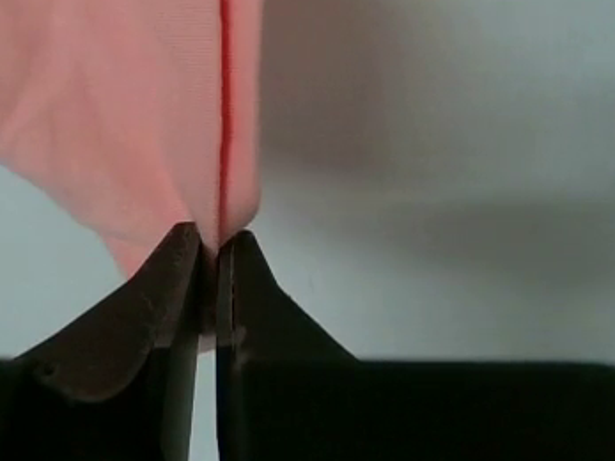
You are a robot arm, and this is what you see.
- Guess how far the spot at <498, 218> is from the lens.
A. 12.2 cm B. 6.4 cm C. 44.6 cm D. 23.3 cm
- D
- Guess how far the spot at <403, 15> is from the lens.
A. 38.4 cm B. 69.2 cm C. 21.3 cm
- C
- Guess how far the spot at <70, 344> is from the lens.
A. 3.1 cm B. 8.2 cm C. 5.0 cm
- B
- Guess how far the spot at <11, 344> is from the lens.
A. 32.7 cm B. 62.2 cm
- A
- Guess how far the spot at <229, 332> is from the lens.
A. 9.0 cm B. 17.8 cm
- A
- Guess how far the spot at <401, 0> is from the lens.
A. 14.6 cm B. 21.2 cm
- B
